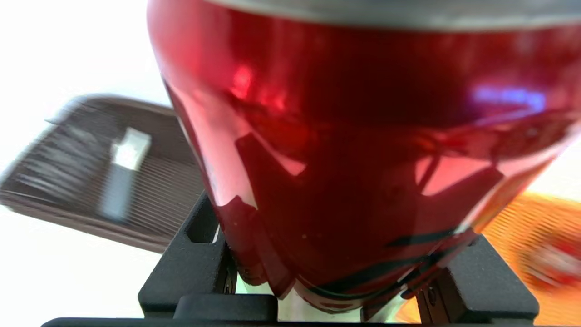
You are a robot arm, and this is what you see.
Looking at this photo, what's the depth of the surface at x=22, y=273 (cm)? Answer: 40.2cm.
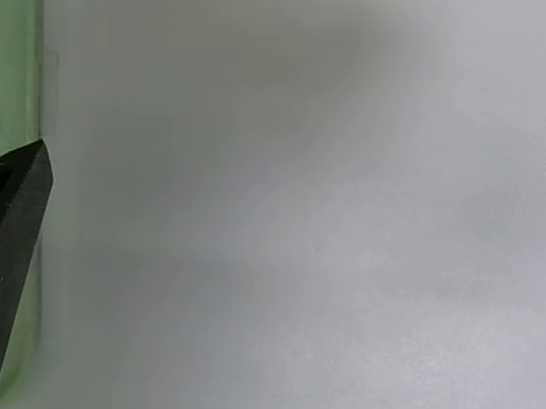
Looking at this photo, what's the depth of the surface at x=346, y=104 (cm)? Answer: 23.5cm.
